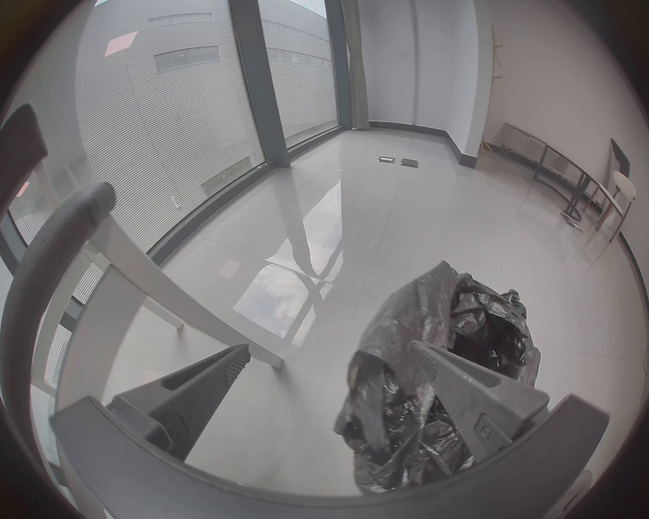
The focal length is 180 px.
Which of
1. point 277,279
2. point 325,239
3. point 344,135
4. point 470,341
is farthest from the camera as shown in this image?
point 344,135

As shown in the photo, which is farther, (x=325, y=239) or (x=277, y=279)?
(x=325, y=239)

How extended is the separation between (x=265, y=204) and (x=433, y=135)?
7.831ft

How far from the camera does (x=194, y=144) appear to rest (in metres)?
0.682

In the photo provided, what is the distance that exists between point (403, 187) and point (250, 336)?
0.952 metres

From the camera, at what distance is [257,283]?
0.544 meters

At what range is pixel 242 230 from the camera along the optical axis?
0.743 metres

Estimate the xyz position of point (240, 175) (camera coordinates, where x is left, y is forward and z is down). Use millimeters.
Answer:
(548, 1031, -562)

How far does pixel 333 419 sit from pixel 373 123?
2.902m

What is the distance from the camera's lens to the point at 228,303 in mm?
506

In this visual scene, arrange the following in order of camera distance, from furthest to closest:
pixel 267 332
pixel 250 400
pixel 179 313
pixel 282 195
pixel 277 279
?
pixel 282 195
pixel 277 279
pixel 267 332
pixel 250 400
pixel 179 313

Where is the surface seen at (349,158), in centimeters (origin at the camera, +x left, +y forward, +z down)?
(-19.4, 118.8, -76.2)

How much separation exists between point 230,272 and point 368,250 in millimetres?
494

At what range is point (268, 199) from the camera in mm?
894

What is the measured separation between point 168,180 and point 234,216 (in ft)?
1.283

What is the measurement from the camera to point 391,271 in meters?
0.515

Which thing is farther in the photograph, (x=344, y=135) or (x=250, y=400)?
(x=344, y=135)

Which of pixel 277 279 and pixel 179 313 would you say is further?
pixel 277 279

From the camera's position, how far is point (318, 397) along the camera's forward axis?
0.320 metres

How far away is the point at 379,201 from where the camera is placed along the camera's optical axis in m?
0.767

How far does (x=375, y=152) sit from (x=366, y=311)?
1331 millimetres

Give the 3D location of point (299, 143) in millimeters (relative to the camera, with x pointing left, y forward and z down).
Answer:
(214, 1414, -1074)

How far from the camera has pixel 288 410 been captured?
302 millimetres
